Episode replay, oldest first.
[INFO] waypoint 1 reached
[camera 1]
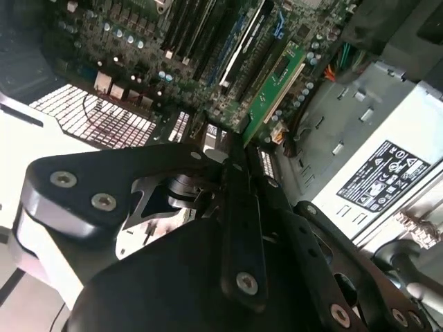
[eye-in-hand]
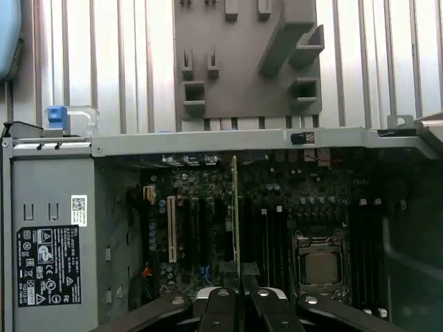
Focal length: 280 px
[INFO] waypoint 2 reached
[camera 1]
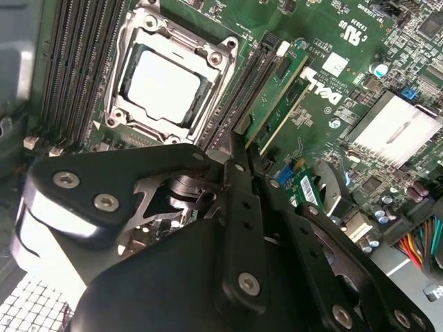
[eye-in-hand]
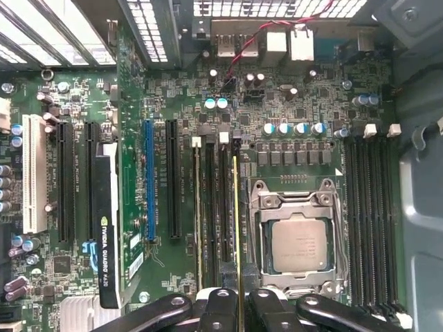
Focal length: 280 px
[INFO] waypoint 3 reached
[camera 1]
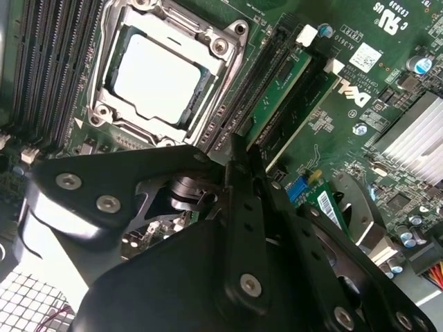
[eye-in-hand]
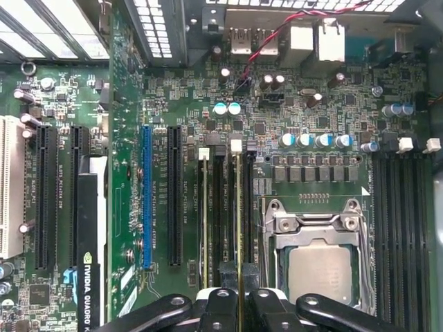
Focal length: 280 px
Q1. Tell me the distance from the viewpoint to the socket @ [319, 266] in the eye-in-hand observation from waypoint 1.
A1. ~14.5 inches

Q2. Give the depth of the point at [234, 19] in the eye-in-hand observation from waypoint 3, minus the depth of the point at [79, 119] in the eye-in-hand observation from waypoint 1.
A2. -3.6 inches

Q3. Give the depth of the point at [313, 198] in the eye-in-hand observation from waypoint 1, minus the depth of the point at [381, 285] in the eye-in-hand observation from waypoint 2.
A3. 5.9 inches

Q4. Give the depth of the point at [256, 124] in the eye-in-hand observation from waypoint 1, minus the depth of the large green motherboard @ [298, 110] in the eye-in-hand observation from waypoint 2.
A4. 6.8 inches

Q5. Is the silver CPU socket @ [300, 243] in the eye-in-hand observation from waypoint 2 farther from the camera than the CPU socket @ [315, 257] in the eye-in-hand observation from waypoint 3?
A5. Yes

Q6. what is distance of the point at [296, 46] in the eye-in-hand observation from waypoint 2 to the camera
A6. ~7.7 inches

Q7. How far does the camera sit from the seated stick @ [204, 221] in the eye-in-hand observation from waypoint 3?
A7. ~7.0 inches

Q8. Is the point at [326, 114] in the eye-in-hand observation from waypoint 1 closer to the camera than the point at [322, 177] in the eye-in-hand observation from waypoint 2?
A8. No

